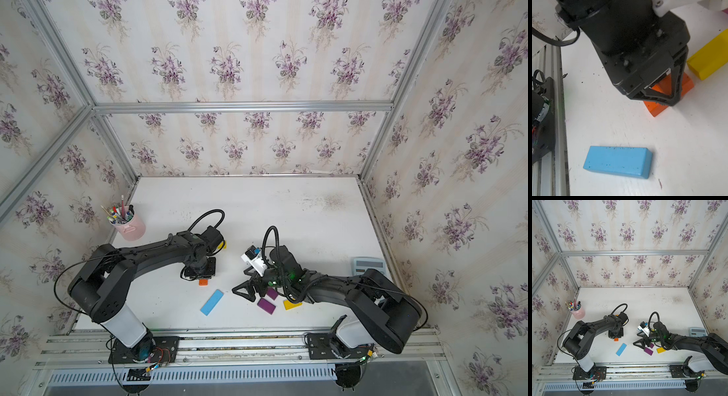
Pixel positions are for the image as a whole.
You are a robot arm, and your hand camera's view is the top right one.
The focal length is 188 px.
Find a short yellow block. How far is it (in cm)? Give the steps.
Location: (716, 52)
Opposite edges: (709, 42), (725, 63)
Size in the image = √((725 − 709)² + (63 − 42)²) = 26 px
Actual size ≈ 3.1 cm
Depth = focal length × actual size ÷ size in the image = 188 × 3.1 ÷ 26 = 22.4 cm
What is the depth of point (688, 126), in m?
0.204
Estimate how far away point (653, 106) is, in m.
0.227
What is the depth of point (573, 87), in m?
0.375
